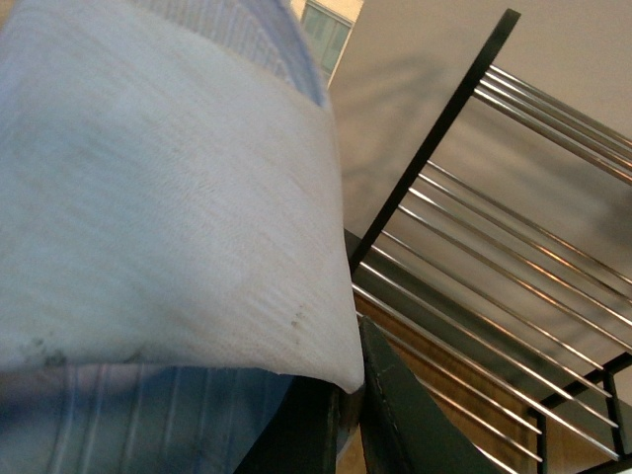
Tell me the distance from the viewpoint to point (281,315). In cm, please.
6.5 centimetres
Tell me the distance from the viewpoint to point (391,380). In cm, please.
7.1 centimetres
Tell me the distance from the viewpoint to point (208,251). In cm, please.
6.2 centimetres
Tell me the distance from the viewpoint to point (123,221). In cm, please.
6.3 centimetres
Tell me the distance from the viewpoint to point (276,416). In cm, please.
6.3 centimetres
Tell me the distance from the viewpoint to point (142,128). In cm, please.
6.5 centimetres
